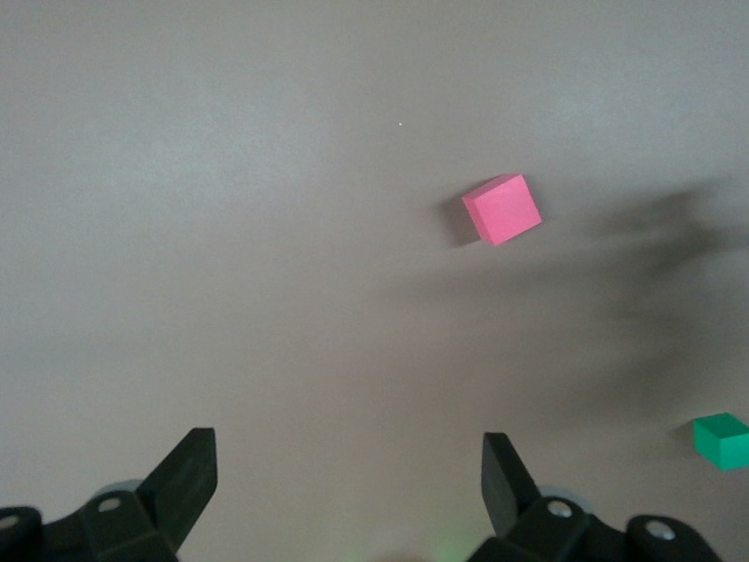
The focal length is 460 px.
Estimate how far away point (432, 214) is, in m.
0.559
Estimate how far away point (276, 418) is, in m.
0.619
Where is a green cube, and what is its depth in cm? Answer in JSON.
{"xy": [721, 439], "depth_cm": 59.0}
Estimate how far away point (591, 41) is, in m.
0.518
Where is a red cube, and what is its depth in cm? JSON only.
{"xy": [501, 208], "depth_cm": 50.1}
